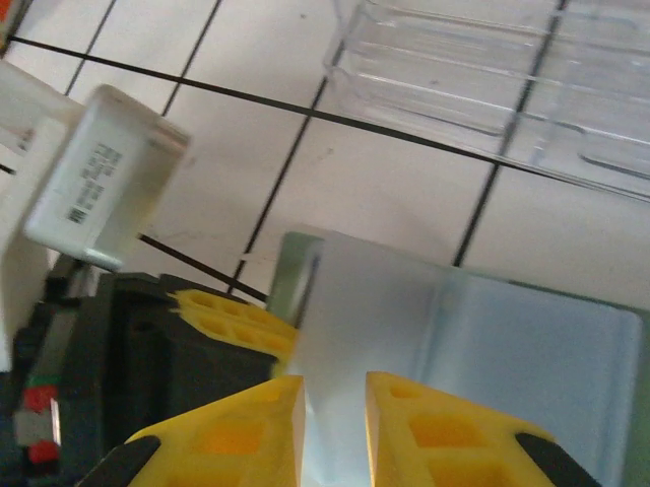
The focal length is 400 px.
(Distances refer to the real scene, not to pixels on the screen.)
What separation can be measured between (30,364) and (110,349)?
2.1 cm

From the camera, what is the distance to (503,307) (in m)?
0.157

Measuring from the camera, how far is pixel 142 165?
0.099 meters

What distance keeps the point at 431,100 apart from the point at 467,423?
0.163 meters

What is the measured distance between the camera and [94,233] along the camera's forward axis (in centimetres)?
9.9

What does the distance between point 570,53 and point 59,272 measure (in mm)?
228

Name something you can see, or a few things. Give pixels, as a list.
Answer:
- clear tray (457,71)
- clear sleeve (386,315)

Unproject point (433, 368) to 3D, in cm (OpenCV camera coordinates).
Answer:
(4.3, 4.8, 15.9)

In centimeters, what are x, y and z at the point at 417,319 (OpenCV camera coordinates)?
(3.9, 3.0, 16.6)

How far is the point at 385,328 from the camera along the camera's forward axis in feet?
0.554

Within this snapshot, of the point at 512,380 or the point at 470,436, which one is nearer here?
the point at 470,436

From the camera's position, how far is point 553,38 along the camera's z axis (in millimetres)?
179

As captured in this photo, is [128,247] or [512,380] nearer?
[128,247]

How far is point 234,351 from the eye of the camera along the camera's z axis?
0.419 ft

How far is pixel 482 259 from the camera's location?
0.558 ft

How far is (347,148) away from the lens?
0.204 metres

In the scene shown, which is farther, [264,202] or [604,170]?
[264,202]

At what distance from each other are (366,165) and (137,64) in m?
0.187
